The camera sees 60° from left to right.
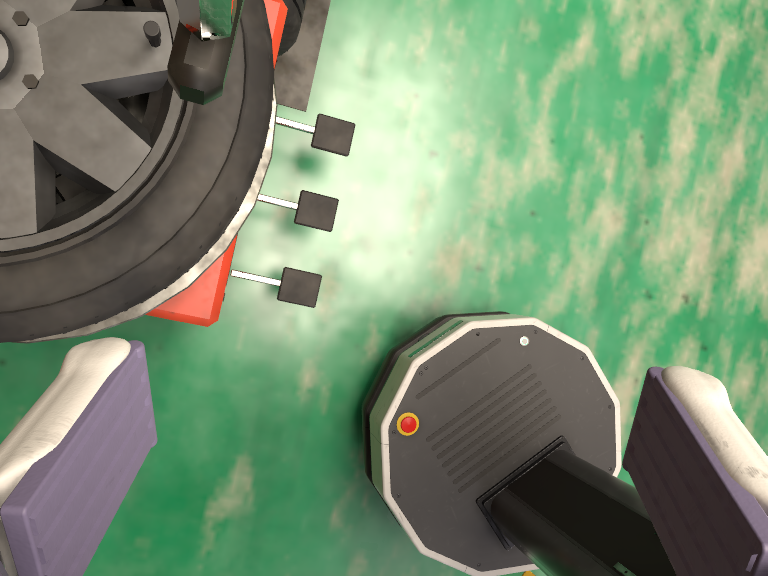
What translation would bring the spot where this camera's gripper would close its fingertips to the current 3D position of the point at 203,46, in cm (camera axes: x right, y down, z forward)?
(-11.4, -17.4, 28.2)

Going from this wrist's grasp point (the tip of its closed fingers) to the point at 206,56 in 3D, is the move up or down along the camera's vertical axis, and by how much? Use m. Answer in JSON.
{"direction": "up", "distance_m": 0.167}

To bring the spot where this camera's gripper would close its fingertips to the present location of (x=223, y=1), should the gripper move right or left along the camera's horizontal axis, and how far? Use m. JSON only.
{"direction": "left", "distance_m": 0.089}

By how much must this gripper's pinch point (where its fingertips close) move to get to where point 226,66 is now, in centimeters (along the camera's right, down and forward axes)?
(-10.3, -16.5, 29.4)

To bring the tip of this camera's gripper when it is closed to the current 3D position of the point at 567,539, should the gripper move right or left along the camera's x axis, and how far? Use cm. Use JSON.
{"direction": "right", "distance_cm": 31.3}

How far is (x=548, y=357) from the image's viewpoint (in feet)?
4.72

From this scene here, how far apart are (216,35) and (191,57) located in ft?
0.07

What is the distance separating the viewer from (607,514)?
1.15 m

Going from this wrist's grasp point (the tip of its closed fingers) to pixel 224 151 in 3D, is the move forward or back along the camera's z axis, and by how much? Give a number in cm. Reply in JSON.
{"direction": "forward", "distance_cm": 55.0}

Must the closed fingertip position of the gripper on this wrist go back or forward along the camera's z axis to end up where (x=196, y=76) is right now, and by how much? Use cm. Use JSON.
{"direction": "forward", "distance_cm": 28.2}

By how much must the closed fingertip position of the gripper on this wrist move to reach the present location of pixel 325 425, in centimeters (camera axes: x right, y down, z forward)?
(-14.1, 30.4, 145.1)

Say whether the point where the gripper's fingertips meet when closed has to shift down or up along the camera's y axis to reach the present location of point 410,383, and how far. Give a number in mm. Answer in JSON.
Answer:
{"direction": "down", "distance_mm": 173}

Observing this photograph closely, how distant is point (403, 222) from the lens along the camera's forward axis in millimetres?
1615

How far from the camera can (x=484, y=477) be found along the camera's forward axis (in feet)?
4.63

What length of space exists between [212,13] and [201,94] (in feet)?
0.20

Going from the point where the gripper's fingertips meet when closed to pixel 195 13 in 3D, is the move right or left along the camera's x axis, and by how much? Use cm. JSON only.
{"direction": "left", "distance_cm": 10.8}

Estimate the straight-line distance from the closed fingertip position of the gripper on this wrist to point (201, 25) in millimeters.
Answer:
328

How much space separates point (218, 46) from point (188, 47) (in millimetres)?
19

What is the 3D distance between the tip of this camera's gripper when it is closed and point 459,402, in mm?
1287

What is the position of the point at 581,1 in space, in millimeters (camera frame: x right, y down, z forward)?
(506, -734, 1710)
